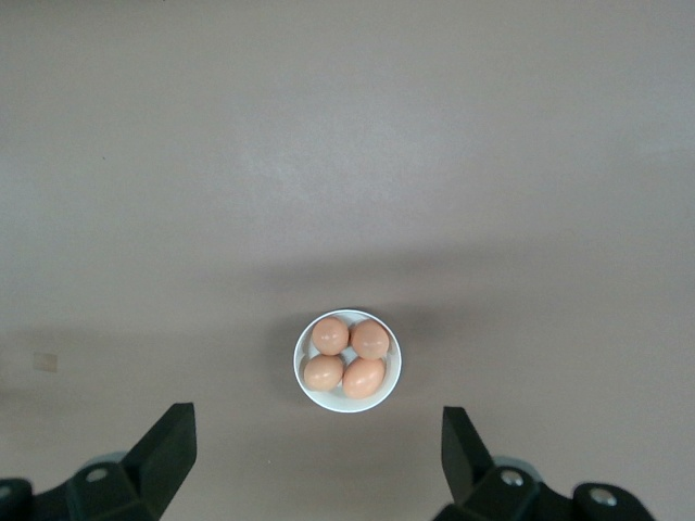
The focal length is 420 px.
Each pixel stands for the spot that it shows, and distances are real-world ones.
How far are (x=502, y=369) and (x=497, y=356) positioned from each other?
0.02 m

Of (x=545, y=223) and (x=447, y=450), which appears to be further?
(x=545, y=223)

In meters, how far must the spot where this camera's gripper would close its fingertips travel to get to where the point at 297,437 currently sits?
0.40

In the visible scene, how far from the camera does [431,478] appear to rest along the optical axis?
1.747 ft

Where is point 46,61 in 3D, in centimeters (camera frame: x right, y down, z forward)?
(-34.1, -22.5, 46.7)

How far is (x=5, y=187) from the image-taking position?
1.591ft

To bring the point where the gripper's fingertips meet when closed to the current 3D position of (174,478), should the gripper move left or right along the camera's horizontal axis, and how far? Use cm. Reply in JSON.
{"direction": "left", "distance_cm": 4.5}

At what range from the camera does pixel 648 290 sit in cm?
50.1

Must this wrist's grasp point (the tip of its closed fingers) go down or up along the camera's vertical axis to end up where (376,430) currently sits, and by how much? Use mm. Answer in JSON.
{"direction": "down", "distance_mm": 151}

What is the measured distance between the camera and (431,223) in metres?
0.49

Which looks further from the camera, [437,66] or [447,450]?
[437,66]

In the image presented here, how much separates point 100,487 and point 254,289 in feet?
1.32

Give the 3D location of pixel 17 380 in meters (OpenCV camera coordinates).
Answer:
(-0.412, 0.147, 0.516)

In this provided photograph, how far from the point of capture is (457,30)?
462mm

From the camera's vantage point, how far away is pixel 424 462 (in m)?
0.53

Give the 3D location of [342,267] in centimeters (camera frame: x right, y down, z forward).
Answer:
(-0.9, 0.6, 49.7)

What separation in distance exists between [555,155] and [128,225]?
502 millimetres

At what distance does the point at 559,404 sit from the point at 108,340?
1.846 ft

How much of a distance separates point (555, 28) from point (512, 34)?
48mm

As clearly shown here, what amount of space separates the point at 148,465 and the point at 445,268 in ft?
1.38

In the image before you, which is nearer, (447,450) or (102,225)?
(447,450)

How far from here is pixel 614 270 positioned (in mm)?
498

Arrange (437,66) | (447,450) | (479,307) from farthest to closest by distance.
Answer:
(479,307) → (437,66) → (447,450)

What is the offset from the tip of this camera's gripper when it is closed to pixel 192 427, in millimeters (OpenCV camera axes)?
(-45, -1, -15)

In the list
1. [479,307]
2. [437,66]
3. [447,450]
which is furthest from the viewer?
[479,307]

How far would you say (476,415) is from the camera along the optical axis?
521 millimetres

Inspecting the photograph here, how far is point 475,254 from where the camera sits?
1.624ft
